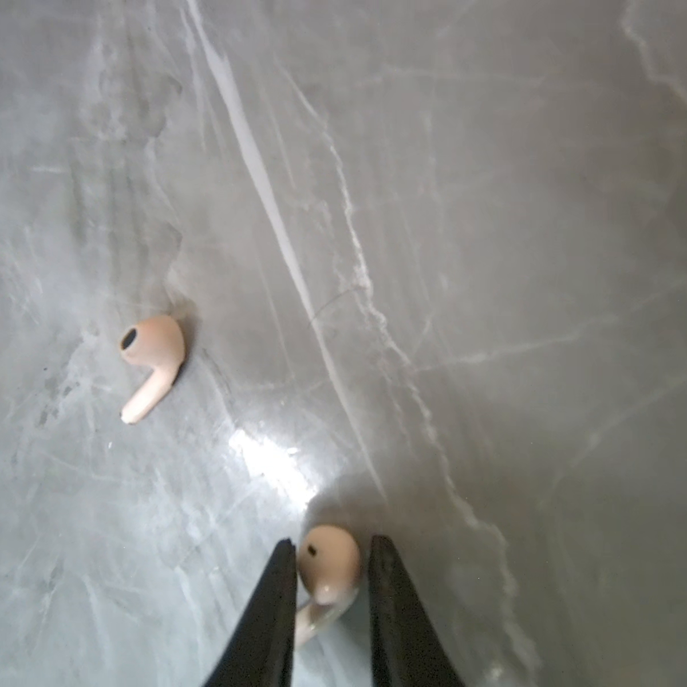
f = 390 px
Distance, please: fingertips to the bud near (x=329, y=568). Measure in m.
0.003 m
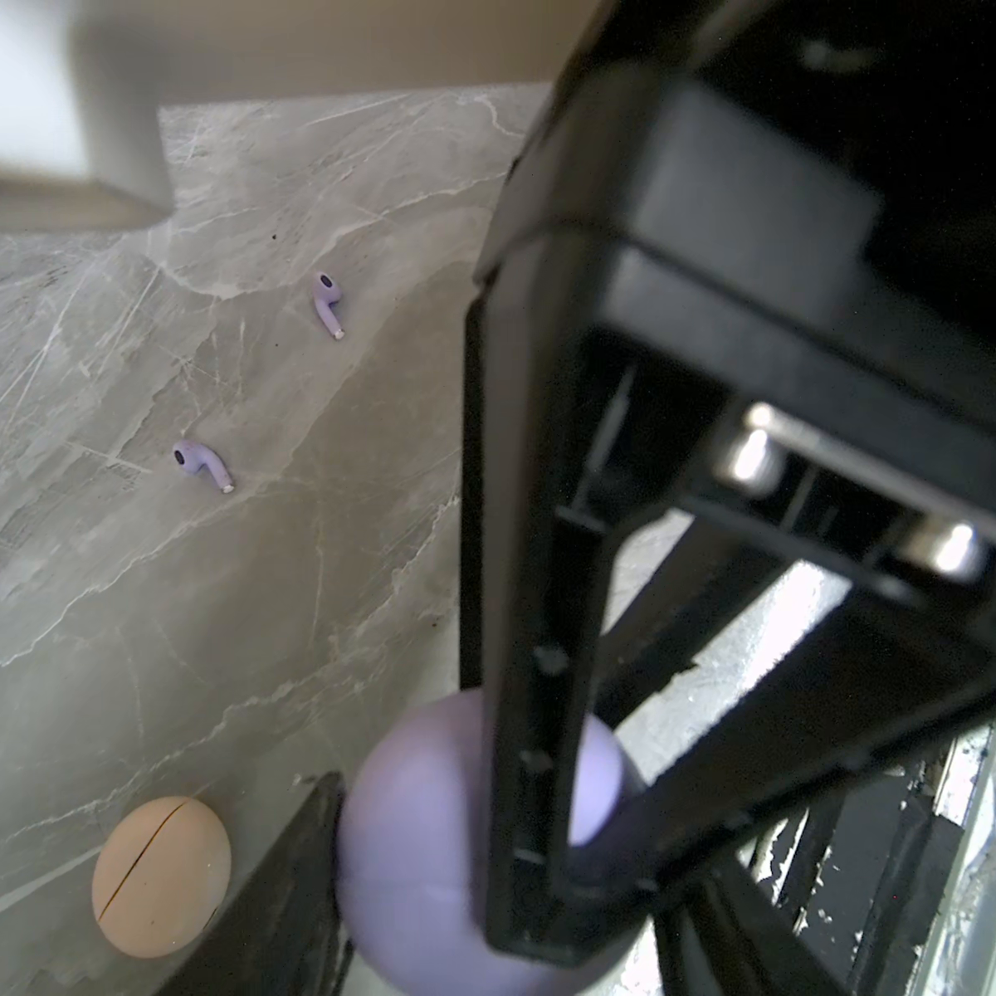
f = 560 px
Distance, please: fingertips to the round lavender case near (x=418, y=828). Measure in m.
0.023 m
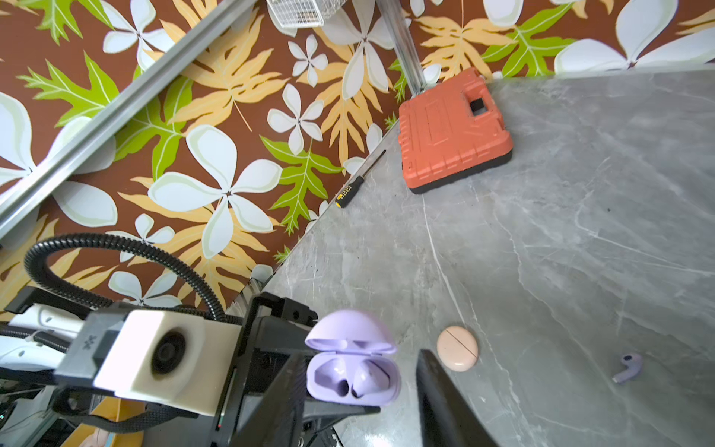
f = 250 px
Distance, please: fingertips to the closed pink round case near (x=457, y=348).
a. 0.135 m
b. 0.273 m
b
